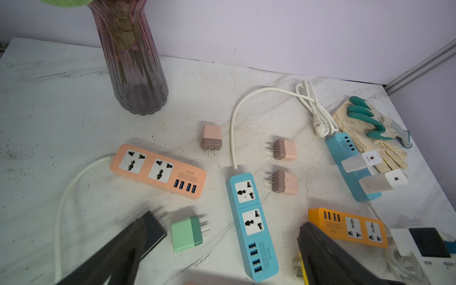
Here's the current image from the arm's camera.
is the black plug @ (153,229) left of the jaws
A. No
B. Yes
B. Yes
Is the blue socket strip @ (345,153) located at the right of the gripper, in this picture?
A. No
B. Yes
B. Yes
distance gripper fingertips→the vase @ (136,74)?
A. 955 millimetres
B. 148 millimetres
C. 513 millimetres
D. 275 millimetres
D. 275 millimetres
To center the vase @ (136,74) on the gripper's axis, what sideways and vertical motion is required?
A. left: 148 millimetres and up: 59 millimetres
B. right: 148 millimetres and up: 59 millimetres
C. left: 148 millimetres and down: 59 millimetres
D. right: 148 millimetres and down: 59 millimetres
A. left: 148 millimetres and up: 59 millimetres
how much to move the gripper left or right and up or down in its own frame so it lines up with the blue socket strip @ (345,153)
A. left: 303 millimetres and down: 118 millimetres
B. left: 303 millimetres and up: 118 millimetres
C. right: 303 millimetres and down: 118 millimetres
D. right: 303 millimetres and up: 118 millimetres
C. right: 303 millimetres and down: 118 millimetres
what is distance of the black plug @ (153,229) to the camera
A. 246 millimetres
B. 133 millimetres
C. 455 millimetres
A. 246 millimetres
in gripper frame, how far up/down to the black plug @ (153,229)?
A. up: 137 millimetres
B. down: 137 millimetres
B. down: 137 millimetres
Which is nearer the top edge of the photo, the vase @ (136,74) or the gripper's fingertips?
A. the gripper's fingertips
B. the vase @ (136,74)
B. the vase @ (136,74)
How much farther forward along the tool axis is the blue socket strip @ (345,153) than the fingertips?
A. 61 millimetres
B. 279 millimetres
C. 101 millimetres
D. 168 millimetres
B. 279 millimetres
